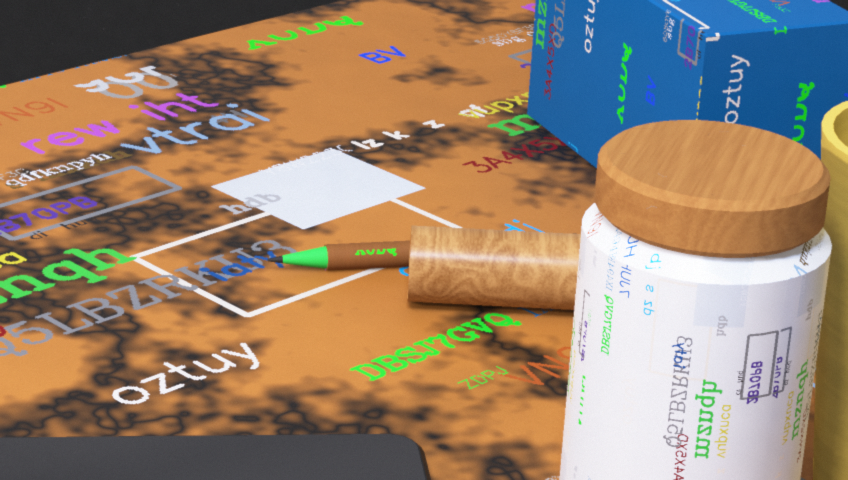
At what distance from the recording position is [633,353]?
0.573 metres

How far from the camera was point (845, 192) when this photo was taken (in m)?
0.598

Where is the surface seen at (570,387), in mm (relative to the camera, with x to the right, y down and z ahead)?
(38, 38, 601)

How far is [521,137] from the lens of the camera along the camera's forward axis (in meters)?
0.897

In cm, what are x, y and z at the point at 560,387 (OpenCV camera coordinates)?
(4.1, 4.5, 70.5)

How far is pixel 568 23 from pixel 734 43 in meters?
0.101

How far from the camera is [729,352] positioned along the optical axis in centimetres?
56.6

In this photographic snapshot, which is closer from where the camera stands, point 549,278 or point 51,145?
point 549,278

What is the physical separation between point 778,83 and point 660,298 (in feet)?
0.848

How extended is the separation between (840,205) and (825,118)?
0.092 ft

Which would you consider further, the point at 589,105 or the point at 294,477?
the point at 589,105

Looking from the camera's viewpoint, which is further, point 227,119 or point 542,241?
point 227,119

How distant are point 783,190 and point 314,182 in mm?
309

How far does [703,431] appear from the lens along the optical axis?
22.63 inches

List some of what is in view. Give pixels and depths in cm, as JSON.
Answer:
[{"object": "jar", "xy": [697, 306], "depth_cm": 56.2}]

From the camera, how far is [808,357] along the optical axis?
22.94 inches

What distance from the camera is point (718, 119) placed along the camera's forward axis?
2.625 ft

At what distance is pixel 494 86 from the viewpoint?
94.8 cm
